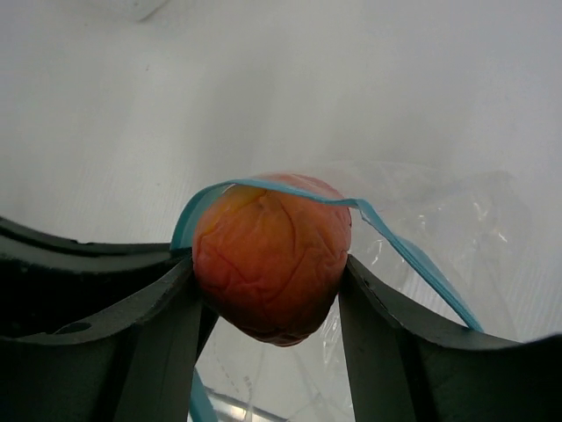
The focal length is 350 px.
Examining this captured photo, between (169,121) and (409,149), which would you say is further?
(169,121)

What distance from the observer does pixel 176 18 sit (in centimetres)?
33.8

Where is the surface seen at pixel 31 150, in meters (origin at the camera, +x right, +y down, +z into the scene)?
(-0.262, -0.066, 0.356)

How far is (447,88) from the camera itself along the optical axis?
296 millimetres

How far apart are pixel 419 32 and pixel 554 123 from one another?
137mm

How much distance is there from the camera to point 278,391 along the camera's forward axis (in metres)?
0.307

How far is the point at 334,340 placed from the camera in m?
0.301

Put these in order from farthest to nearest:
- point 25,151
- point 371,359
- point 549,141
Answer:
point 25,151 > point 549,141 > point 371,359

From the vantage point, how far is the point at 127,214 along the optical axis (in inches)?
13.23

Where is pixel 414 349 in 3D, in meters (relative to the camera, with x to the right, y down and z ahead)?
(0.025, 0.026, 0.065)

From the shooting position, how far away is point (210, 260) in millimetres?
113

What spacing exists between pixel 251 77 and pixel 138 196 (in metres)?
0.158

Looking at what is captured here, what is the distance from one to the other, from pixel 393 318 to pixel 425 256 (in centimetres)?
23.2

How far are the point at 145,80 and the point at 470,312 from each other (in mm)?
364

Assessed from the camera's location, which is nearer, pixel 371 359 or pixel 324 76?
pixel 371 359

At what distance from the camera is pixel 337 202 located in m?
0.129

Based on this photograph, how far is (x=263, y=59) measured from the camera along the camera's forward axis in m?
0.323
